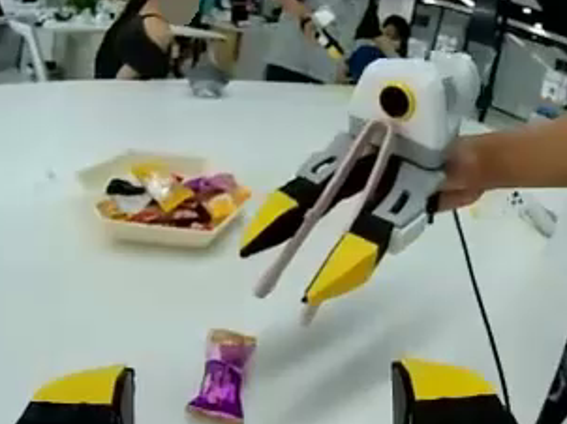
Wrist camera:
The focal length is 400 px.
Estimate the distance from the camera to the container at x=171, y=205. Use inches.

Approx. 17.6 in.

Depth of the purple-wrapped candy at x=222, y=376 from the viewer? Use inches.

Approx. 10.5 in.

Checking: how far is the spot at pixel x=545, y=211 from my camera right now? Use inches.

Approx. 27.7 in.

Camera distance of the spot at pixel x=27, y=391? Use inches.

Approx. 8.5 in.

